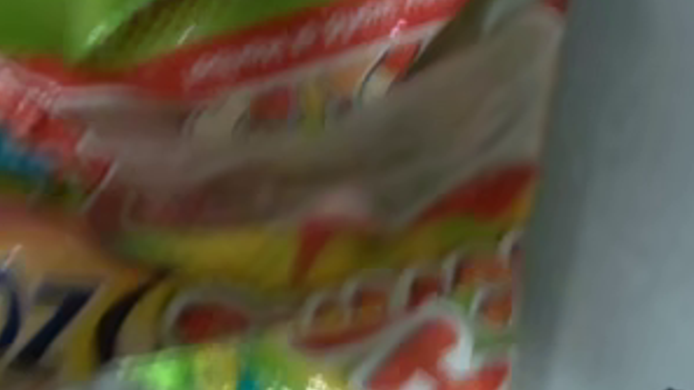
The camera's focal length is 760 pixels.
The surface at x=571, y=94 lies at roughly 5.7 inches from the camera.
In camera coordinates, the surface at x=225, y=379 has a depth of 5.3 inches.
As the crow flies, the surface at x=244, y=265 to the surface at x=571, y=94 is 2.7 inches.
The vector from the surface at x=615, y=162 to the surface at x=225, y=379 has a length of 3.3 inches.
